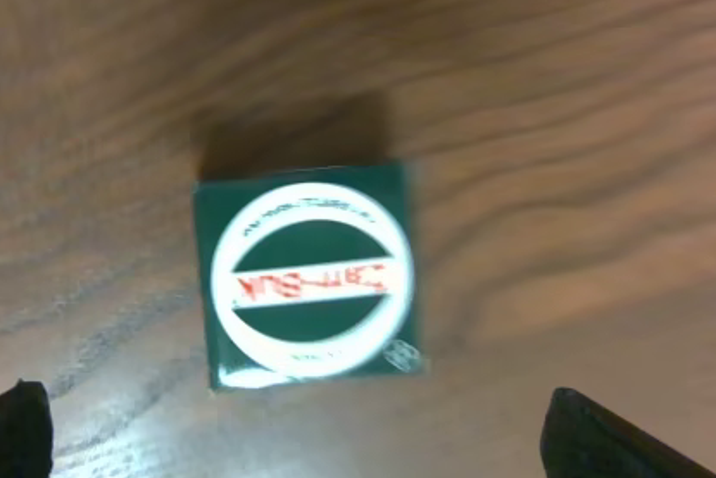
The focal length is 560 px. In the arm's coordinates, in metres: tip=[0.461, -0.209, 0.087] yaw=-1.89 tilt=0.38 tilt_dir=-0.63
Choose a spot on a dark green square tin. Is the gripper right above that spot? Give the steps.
Dark green square tin: pixel (309, 285)
Where the gripper would land: (268, 334)
Error right in the picture ≈ 0.011 m
Error up in the picture ≈ 0.013 m
Picture right, in the arm's axes = (cos(yaw), sin(yaw)) = (cos(-1.89), sin(-1.89)) = (-0.314, -0.949)
Picture up, in the arm's axes = (-sin(yaw), cos(yaw)) = (0.949, -0.314)
Move = error right · picture right + error up · picture up = 0.011 · (-0.314, -0.949) + 0.013 · (0.949, -0.314) = (0.009, -0.015) m
Target = tip + move = (0.461, -0.209) + (0.009, -0.015) = (0.470, -0.224) m
Distance to move = √(0.009² + (-0.015)²) = 0.017 m
Lined up (within 0.02 m)? 0.017 < 0.02, so yes
